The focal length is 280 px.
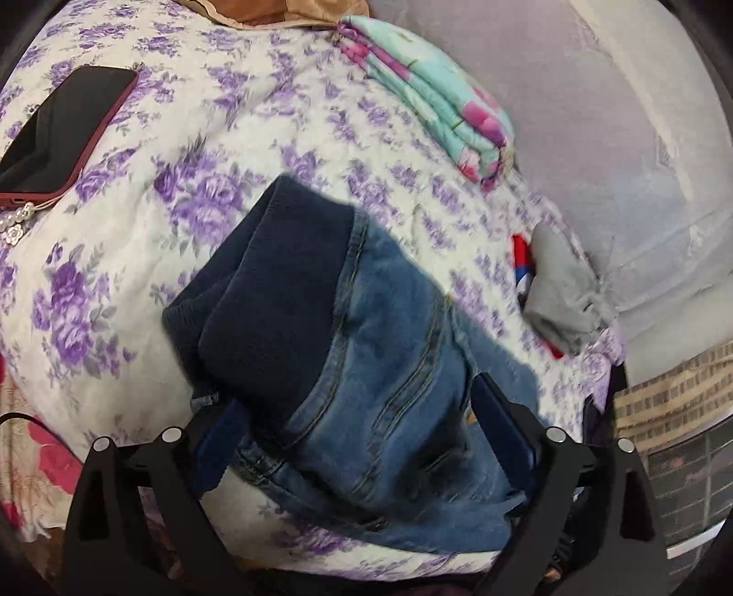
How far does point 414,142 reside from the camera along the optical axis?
352 millimetres

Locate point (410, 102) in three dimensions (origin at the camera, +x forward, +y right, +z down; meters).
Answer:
(0.403, 0.083, -0.355)

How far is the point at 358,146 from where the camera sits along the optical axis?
0.258m

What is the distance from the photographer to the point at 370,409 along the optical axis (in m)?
0.104

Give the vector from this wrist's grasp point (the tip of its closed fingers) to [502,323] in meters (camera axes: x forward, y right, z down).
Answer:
(0.215, 0.187, -0.007)

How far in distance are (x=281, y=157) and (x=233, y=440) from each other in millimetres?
183

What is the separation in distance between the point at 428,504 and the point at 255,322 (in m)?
0.115

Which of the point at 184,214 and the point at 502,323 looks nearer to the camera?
the point at 184,214

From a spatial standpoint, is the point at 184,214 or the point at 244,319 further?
the point at 184,214

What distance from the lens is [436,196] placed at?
1.073 ft

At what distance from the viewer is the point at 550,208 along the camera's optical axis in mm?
730

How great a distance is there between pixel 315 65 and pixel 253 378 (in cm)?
38.2

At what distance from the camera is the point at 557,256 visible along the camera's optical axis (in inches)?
16.61

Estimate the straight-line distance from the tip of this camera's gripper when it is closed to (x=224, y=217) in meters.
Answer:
0.109

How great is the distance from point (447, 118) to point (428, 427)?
0.498 meters

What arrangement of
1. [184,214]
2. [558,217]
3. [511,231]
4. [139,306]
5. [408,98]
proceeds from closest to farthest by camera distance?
[139,306] → [184,214] → [408,98] → [511,231] → [558,217]

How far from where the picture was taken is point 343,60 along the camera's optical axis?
33.2 centimetres

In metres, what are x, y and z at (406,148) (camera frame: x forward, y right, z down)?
(0.328, 0.056, -0.202)

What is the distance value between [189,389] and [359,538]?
112 millimetres

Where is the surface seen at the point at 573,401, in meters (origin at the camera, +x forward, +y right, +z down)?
(0.520, 0.517, 0.243)

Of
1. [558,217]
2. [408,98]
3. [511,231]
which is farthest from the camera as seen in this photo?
[558,217]

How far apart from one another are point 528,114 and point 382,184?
2.411 ft

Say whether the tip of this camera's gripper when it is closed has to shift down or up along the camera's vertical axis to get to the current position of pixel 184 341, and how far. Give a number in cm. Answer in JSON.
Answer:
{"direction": "up", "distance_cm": 2.0}

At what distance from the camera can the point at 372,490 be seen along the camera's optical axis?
9.7cm

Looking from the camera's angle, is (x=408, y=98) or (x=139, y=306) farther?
(x=408, y=98)

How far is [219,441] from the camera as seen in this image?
7.2cm

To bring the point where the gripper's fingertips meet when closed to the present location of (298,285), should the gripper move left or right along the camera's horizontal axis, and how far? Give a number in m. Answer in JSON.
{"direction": "left", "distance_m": 0.025}
